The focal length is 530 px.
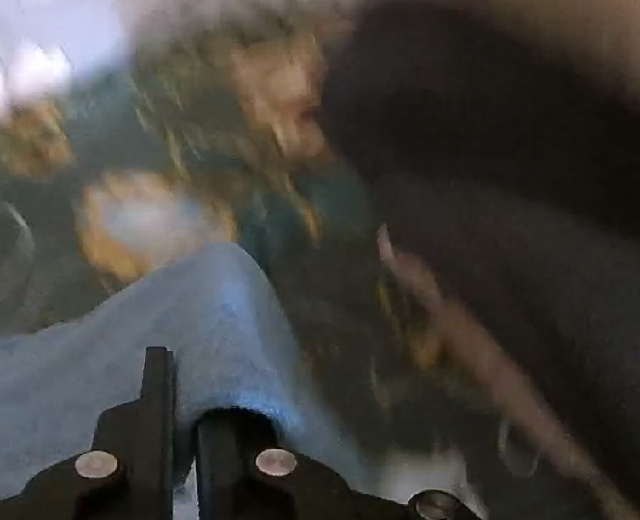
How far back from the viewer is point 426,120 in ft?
0.339

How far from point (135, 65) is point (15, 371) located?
0.834 feet

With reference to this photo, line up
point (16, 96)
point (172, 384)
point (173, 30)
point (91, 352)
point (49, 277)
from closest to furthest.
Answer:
point (172, 384), point (91, 352), point (49, 277), point (16, 96), point (173, 30)

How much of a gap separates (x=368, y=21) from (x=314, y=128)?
0.183m

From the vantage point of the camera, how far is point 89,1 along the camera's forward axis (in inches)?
12.73

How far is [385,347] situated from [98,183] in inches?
6.72

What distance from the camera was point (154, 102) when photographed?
1.023 feet

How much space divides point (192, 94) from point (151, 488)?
29.1cm

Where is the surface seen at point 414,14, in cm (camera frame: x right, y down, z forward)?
(2.4, -5.3, 10.6)

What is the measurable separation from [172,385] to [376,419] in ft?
0.319

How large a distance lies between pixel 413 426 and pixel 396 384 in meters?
0.018

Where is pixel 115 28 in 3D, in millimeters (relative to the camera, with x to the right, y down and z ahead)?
(-139, -166, 323)

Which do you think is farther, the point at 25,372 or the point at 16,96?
the point at 16,96

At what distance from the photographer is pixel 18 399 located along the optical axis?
0.524ft

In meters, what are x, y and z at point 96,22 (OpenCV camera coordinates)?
(-0.152, -0.171, 0.318)

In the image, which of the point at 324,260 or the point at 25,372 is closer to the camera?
the point at 25,372

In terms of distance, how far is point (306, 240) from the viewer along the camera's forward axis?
0.778 feet

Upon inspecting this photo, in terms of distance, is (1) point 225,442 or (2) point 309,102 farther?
(2) point 309,102

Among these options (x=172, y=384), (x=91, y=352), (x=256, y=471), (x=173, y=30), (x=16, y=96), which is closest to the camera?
(x=256, y=471)

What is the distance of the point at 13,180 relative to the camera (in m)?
0.253

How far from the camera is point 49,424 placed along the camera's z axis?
156 millimetres

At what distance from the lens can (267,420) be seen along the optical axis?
102 mm

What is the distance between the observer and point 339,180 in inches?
10.52
